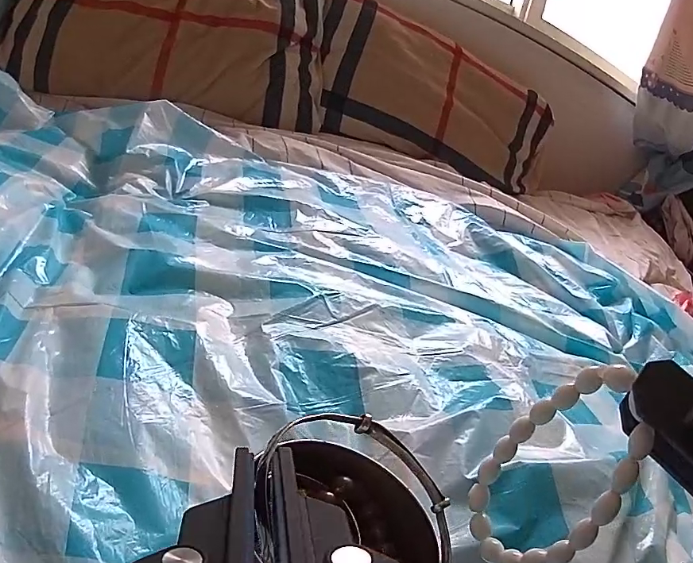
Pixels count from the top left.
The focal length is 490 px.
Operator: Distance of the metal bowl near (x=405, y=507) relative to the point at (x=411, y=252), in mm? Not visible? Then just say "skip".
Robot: about 406mm
